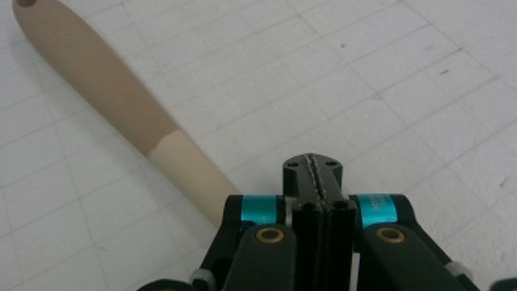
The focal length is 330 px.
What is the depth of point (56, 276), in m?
0.103
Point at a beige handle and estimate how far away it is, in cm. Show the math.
Pixel: (66, 41)
Edges: (107, 118), (141, 84)
Span in the image = √((141 - 107)² + (118 - 84)²) = 48 px
Real span ≈ 2.0 cm
Distance from the camera = focal length × real span / span in the image = 330 × 2.0 / 48 = 13.8 cm
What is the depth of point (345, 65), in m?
0.138
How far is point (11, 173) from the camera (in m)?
0.122
